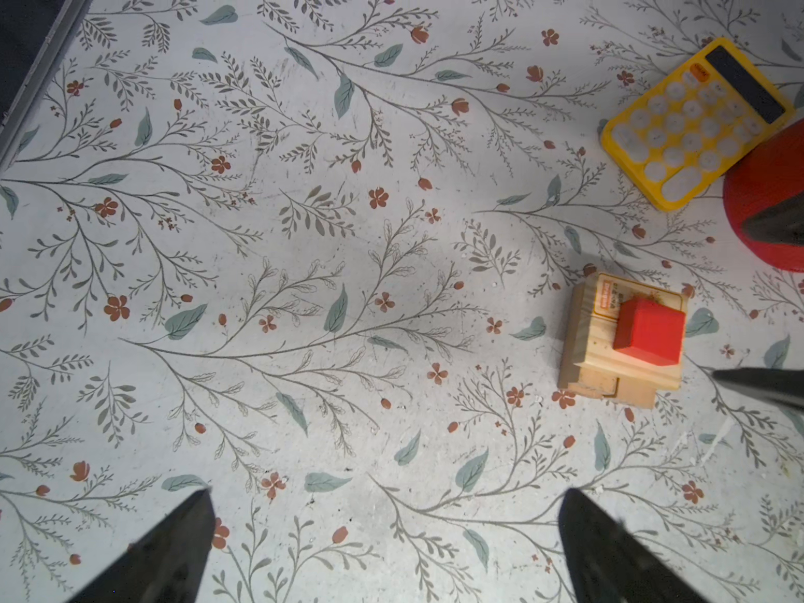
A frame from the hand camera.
- If objects were handed over in order from the top of the image to the bottom, which of the red cube @ [649, 325] or the yellow calculator would be handed over first?
- the yellow calculator
- Suppose someone pokes the yellow calculator so it slides left in the picture; does it go away from the centre or toward the centre of the frame?
- toward the centre
- If a perception system reported the yellow calculator's side relative to the gripper in the camera view without error, which side would it report, left or right?
- right
- In normalised coordinates running from -1 at the left edge to +1 at the right edge, is the red cube @ [649, 325]'s horizontal coordinate negative or positive?
- positive
- To tow the red cube @ [649, 325] closer to the centre of the photo, which side of it should the rope be tied to, right or left?
- left
- After applying np.flipud to the image, which would appear lower, the yellow calculator or the red cube @ [649, 325]?
- the yellow calculator
